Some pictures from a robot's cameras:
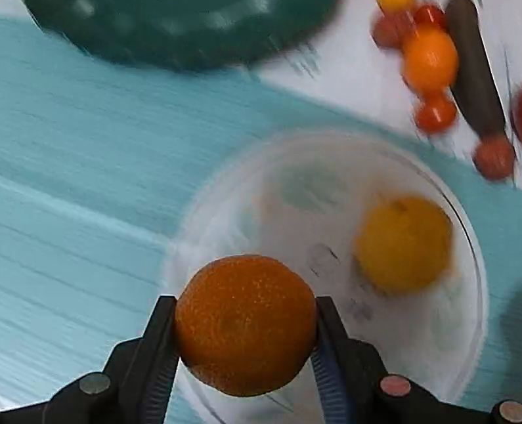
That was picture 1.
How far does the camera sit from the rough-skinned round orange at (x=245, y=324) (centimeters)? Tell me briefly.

Maybe 9.7 cm.

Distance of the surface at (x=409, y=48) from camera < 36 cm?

Yes.

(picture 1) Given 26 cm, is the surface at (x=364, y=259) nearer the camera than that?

Yes.

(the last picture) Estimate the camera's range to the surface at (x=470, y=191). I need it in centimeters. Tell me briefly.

I'd estimate 25.1 cm.

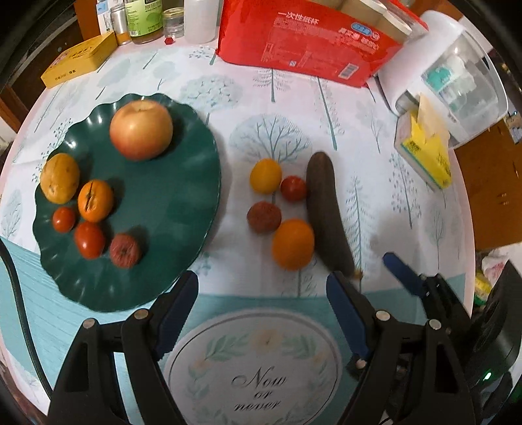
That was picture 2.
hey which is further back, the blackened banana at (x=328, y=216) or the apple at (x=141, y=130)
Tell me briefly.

The blackened banana is more distant.

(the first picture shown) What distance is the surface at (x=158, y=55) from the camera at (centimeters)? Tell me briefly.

Somewhere near 20.7 cm.

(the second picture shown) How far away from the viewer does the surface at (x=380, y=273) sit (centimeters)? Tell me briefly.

The surface at (x=380, y=273) sits about 22.1 cm away.

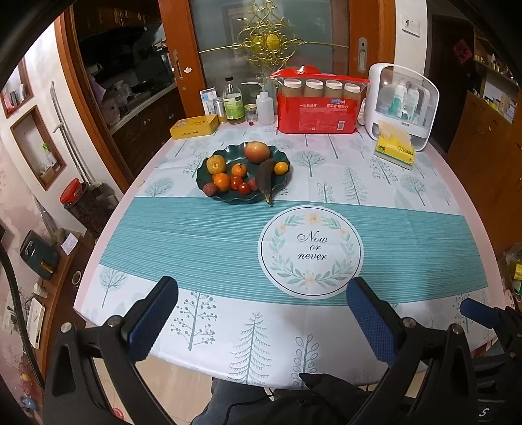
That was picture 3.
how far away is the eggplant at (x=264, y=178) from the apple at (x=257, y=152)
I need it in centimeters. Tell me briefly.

Somewhere around 11.7 cm.

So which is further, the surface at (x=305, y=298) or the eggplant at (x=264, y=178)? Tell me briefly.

The eggplant at (x=264, y=178).

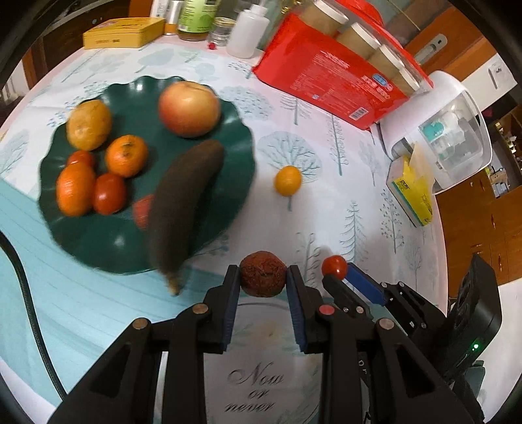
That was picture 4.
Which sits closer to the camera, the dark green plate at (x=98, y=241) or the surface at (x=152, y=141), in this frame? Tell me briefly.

The dark green plate at (x=98, y=241) is in front.

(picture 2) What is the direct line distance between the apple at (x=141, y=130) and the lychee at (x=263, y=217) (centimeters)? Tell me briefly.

Roughly 13.6 cm.

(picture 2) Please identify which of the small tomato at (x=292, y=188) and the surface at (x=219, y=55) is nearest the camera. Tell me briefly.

The small tomato at (x=292, y=188) sits closer.

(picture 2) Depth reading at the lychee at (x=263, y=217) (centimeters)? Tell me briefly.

About 17.8 cm.

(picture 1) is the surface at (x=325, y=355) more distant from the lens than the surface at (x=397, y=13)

No.

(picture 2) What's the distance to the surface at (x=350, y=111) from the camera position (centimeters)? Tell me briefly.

Approximately 27.5 cm.

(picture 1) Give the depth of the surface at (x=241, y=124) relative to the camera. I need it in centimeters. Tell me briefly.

About 23.2 cm from the camera.

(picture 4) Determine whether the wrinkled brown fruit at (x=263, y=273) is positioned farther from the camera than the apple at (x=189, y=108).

No.

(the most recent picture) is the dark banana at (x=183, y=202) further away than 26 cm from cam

No.

